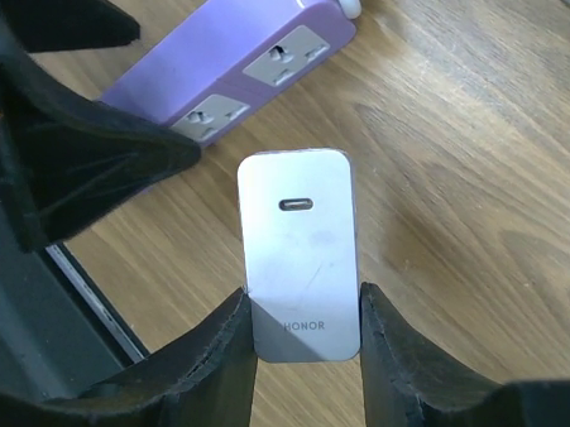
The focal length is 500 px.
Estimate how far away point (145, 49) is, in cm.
28.4
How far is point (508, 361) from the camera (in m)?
0.215
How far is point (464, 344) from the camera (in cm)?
22.2
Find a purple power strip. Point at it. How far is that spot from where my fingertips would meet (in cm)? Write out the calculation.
Where the fingertips would meet: pixel (309, 296), depth ≈ 14.9 cm
Purple power strip: pixel (272, 24), depth ≈ 19.9 cm
Ahead = object depth - fingertip depth = 19.9 - 14.9 = 5.0 cm
Right of the fingertips ≈ -1.7 cm
Down from the fingertips ≈ -10.2 cm
Total distance = √(ahead² + right² + down²) = √(5.0² + (-1.7)² + (-10.2)²) = 11.5 cm
